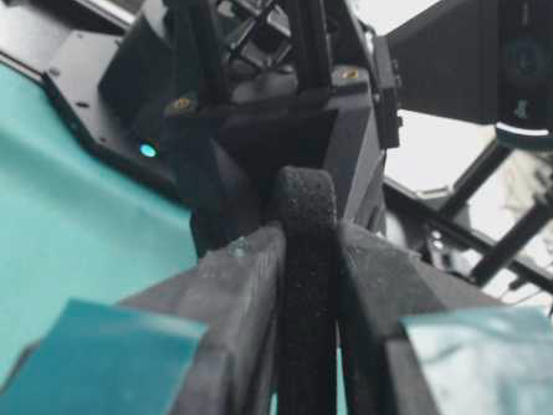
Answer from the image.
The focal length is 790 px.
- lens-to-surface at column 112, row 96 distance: 24 in
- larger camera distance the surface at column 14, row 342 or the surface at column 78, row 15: the surface at column 78, row 15
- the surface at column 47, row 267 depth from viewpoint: 18 in
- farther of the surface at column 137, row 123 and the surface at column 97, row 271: the surface at column 137, row 123
